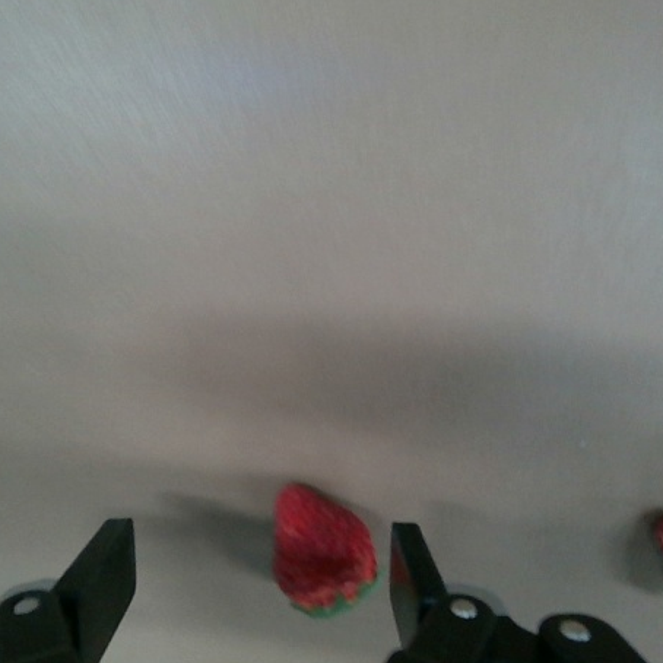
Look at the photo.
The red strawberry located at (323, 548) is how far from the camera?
16.4 cm.

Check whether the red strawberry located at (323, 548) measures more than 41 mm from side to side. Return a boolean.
False

